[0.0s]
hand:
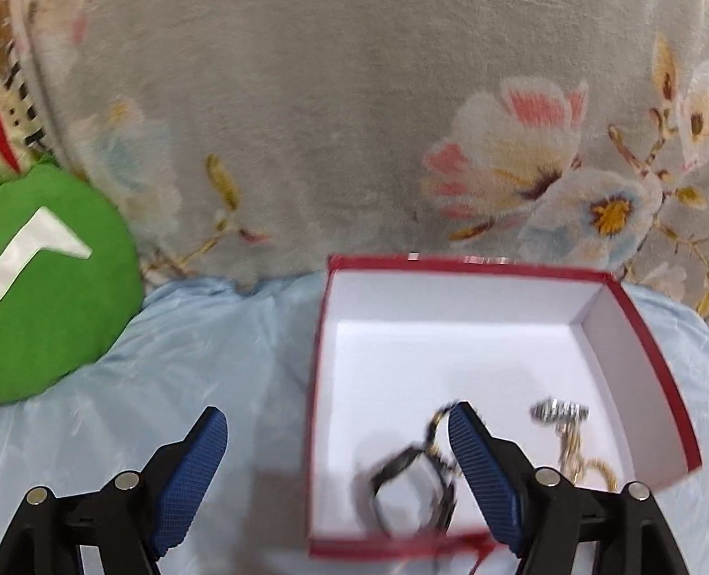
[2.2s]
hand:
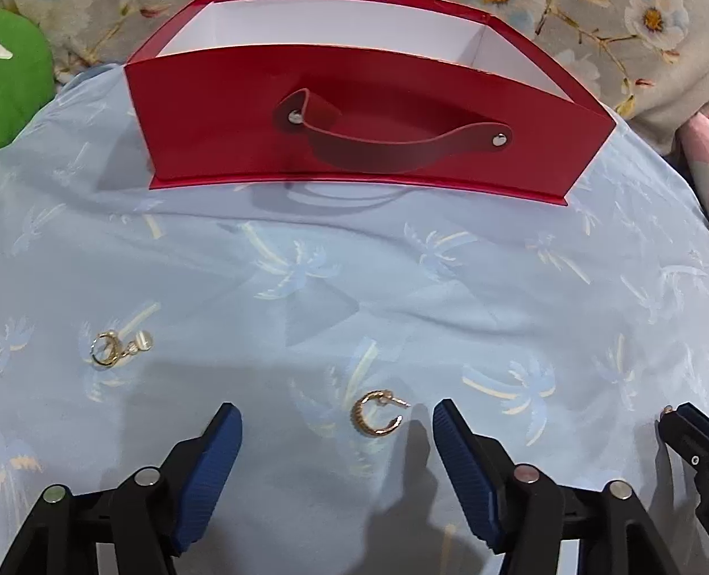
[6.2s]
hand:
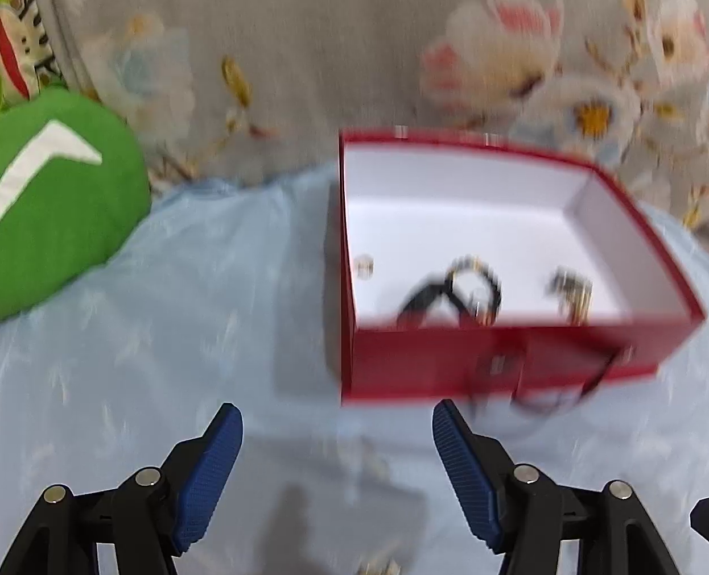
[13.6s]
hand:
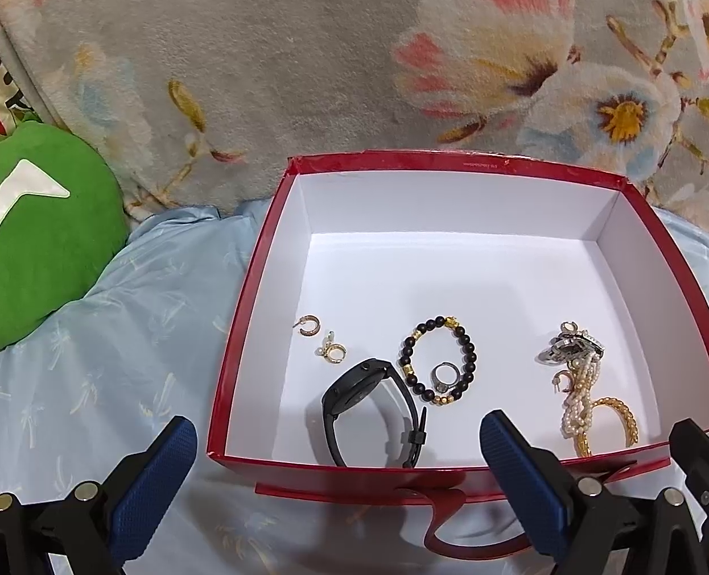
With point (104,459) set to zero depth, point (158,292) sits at 4.9 inches.
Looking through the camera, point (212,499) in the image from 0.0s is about 9.1 inches away.
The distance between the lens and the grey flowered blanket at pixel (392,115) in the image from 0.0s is 12.0 inches.
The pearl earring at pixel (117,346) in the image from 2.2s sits 5.0 inches from the camera.
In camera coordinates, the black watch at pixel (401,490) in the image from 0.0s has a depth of 9.6 inches.
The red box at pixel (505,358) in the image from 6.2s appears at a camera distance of 8.0 inches.
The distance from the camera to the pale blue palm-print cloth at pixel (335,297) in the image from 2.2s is 6.3 inches.
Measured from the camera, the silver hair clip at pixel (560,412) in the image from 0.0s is 11.4 inches away.
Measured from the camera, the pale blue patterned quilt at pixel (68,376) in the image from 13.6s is 10.1 inches away.
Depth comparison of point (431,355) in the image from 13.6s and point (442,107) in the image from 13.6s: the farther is point (442,107) in the image from 13.6s.
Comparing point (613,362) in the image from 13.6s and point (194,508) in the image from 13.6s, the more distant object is point (613,362) in the image from 13.6s.
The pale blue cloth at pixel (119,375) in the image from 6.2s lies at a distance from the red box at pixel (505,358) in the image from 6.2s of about 11.5 inches.
